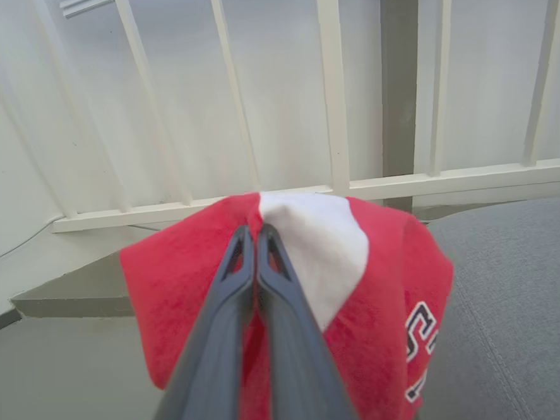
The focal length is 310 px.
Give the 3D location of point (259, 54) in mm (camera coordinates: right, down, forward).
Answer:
(-55, -429, 842)

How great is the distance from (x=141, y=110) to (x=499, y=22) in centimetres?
97.4

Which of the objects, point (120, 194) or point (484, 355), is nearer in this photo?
point (484, 355)

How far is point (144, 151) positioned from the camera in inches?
38.77

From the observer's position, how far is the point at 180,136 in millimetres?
969

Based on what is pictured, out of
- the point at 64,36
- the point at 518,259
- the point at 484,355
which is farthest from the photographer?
the point at 64,36

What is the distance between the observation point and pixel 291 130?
3.078 feet

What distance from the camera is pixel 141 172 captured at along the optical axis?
1.02m

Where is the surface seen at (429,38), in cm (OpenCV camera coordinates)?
(35.6, -41.0, 76.1)

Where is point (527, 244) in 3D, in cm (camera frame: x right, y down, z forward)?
(27.1, 3.8, 36.1)

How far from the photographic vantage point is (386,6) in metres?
0.73

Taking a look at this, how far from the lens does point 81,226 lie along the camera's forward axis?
854mm

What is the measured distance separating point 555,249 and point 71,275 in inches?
45.06

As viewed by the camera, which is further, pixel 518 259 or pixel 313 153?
pixel 313 153

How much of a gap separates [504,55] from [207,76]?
30.20 inches

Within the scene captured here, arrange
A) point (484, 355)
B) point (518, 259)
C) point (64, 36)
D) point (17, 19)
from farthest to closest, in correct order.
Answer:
1. point (64, 36)
2. point (17, 19)
3. point (518, 259)
4. point (484, 355)

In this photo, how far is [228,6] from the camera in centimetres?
78.1

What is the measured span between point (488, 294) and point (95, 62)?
1.05 m

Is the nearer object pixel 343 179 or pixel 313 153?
pixel 343 179

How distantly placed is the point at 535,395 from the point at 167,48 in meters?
0.99

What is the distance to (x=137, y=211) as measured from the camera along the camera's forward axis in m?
0.83

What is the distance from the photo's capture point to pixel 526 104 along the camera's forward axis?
84.6cm

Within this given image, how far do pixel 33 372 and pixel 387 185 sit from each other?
0.99 m
